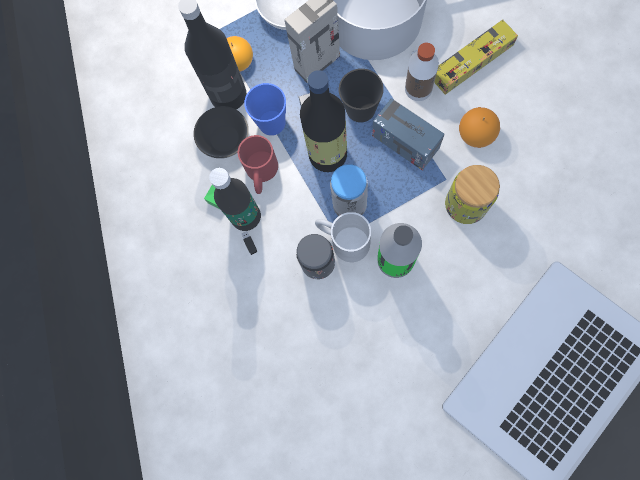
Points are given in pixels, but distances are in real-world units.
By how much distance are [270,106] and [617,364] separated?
795mm

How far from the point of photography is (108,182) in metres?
1.20

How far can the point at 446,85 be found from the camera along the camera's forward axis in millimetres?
1168

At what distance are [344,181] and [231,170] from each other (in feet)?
0.92

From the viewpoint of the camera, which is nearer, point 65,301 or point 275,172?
point 65,301

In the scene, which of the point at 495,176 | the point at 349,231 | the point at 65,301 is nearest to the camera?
the point at 65,301

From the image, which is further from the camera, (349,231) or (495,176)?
(349,231)

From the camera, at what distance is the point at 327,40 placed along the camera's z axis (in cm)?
114.0

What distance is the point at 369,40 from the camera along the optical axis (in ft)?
3.79

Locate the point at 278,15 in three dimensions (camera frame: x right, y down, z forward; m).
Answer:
(-0.086, -0.467, 1.258)

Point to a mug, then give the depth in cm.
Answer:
[348,235], 114.2 cm

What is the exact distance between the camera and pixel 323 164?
1137 millimetres

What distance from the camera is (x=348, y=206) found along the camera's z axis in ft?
3.47

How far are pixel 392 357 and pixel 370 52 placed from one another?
0.59 meters

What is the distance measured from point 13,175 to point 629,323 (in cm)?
202.9

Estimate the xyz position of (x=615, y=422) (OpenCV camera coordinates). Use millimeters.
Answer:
(497, 307, 1016)

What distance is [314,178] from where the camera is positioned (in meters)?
1.18

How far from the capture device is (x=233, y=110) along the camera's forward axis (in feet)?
3.89
